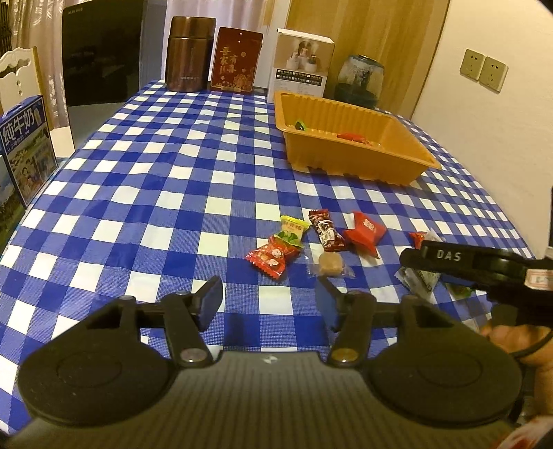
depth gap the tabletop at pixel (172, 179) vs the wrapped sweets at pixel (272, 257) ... 8cm
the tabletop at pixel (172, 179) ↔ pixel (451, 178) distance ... 57cm
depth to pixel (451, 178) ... 48cm
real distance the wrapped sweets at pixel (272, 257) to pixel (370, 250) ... 10cm
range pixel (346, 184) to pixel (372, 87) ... 40cm
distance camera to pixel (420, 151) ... 38cm
